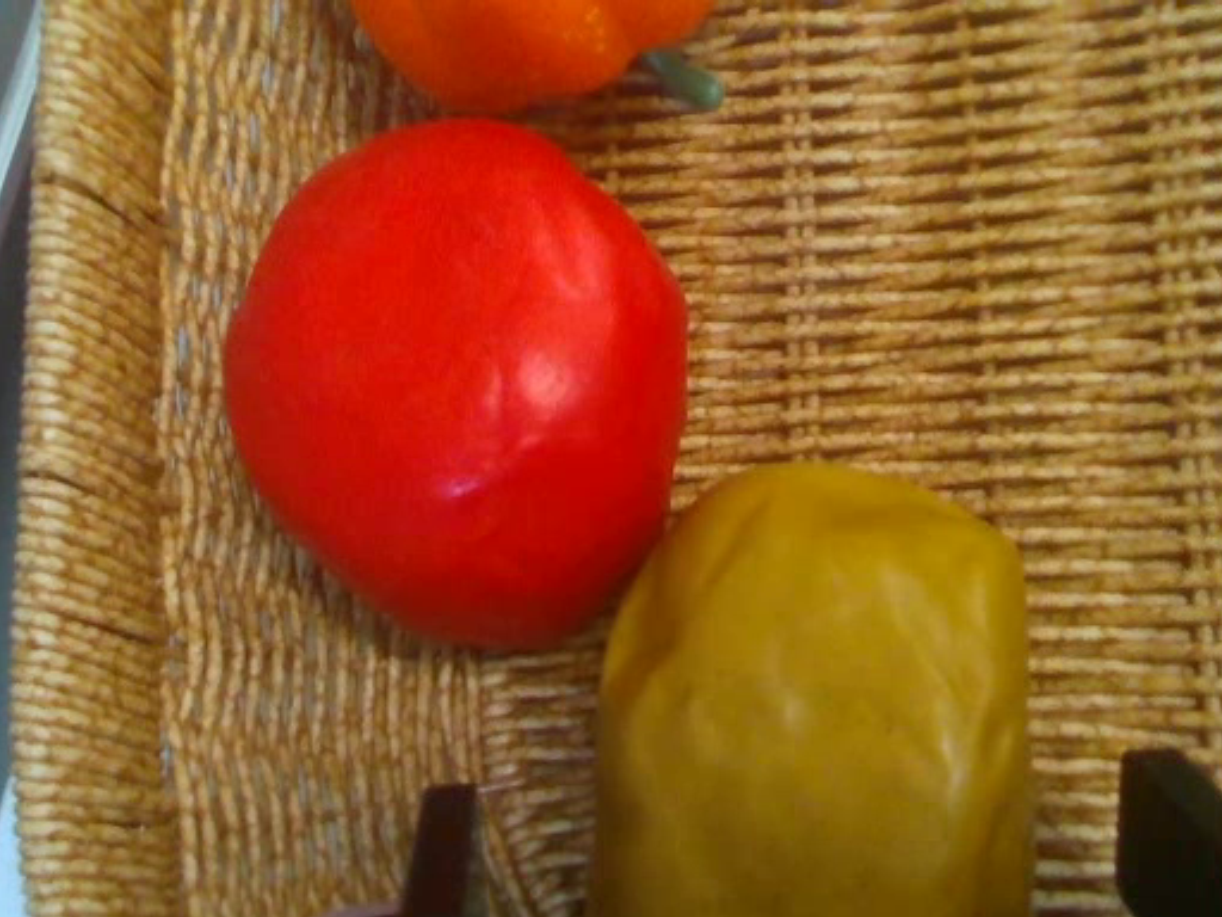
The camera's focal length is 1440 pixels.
The vertical direction in the picture that takes the dull yellow bell pepper to the glossy red round tomato-like vegetable is up.
The horizontal direction the glossy red round tomato-like vegetable must move in the image to reach the dull yellow bell pepper is right.
